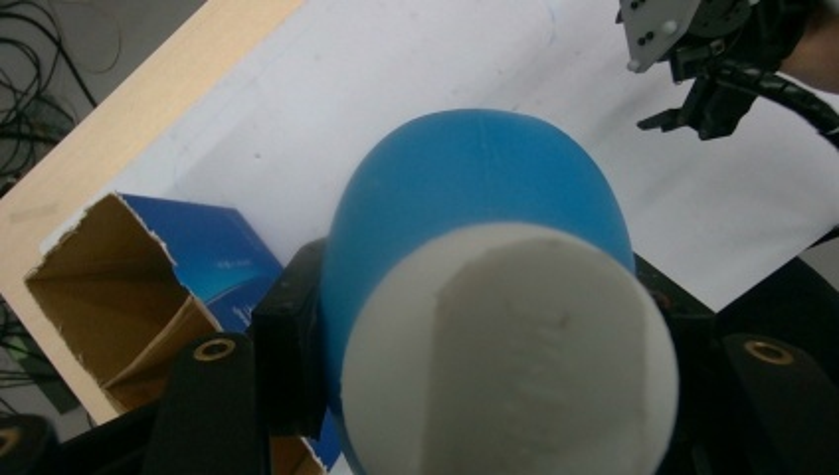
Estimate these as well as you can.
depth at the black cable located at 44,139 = 129 cm
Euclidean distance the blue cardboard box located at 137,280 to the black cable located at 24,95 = 137 cm
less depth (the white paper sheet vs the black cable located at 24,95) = the white paper sheet
